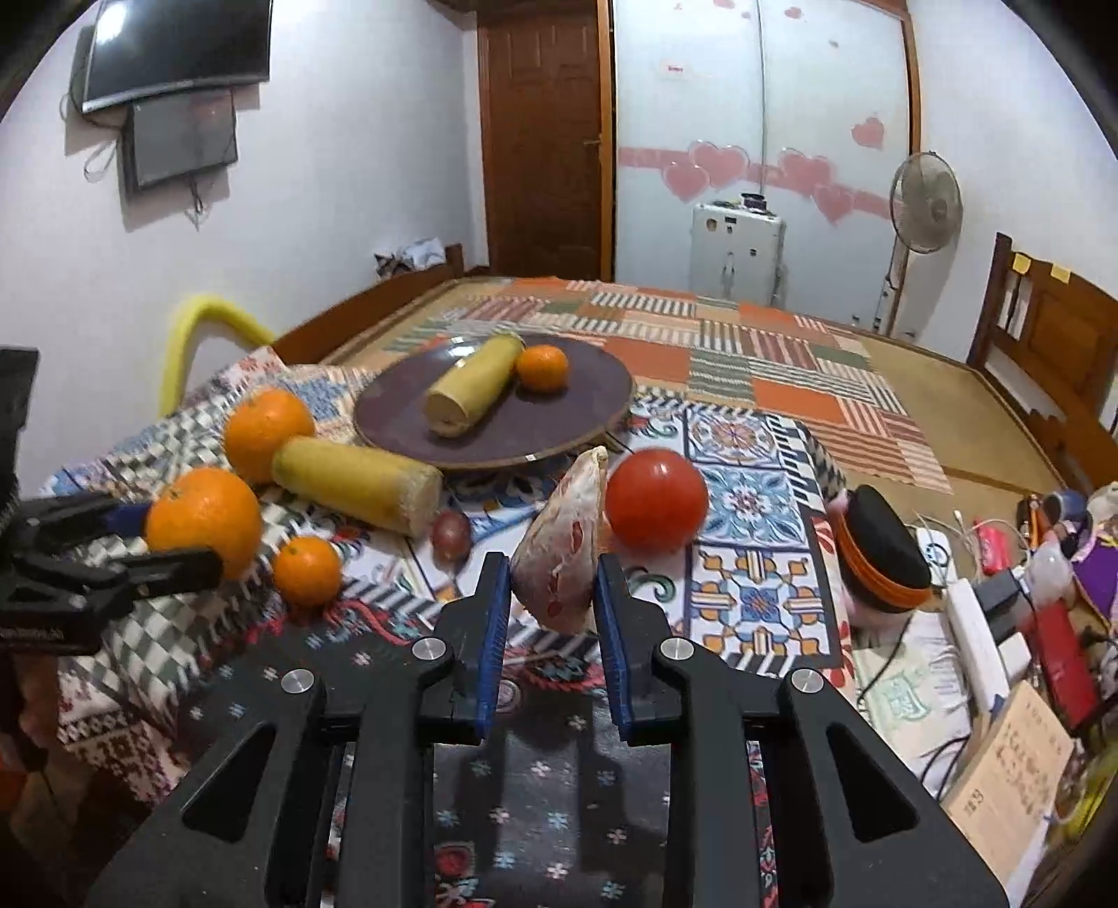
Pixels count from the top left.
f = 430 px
Query: Please tell me the depth of the red tomato seen at (x=657, y=499) as seen from the camera.
A) 74 mm
B) 177 mm
C) 272 mm
D) 115 mm
Result: B)
Query: Confirm or deny: the small orange seen at (x=541, y=367) is wider than 70 mm.
A) Yes
B) No
Result: B)
Query: What's the distance from my viewpoint to the small orange seen at (x=541, y=367)?
A) 294 mm
B) 208 mm
Result: A)
Query: How far back from the lens is the plate seen at (x=525, y=427)?
A) 508 mm
B) 278 mm
C) 152 mm
D) 931 mm
Result: B)
